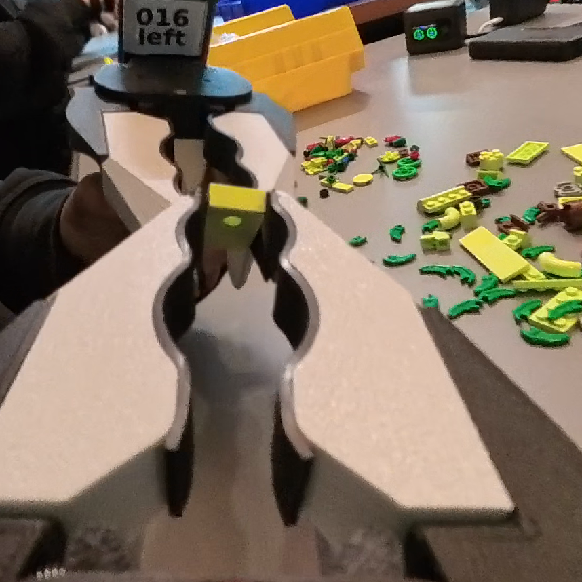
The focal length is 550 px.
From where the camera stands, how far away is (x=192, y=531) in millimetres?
207

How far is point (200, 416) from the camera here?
0.842 ft

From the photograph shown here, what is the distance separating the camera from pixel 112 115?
205mm

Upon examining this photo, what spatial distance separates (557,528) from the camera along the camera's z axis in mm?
68
